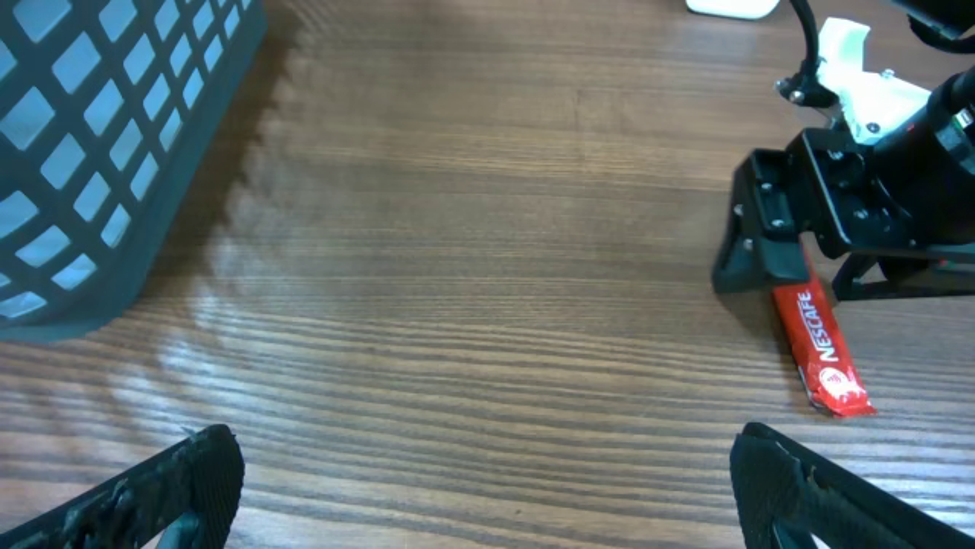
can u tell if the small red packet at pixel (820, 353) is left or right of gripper right
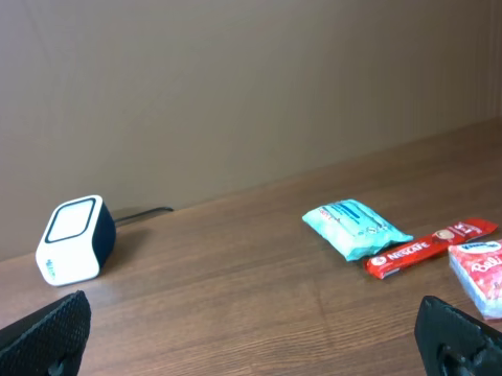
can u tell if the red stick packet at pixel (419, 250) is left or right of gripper right
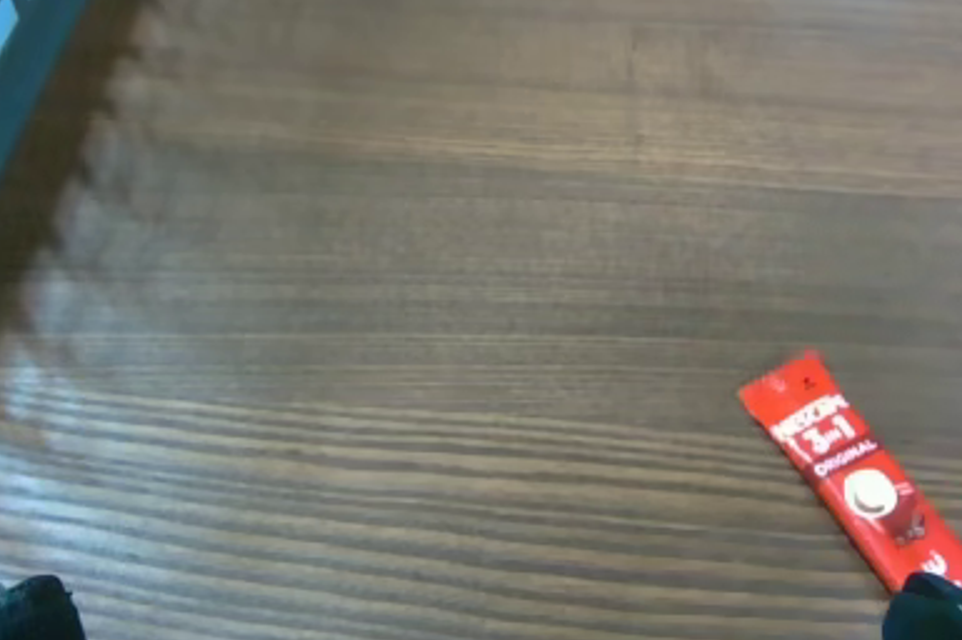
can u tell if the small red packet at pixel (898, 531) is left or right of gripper right
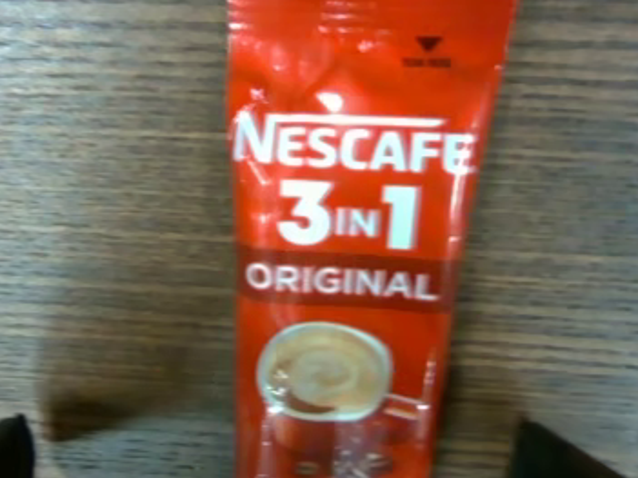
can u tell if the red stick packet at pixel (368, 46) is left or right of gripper right
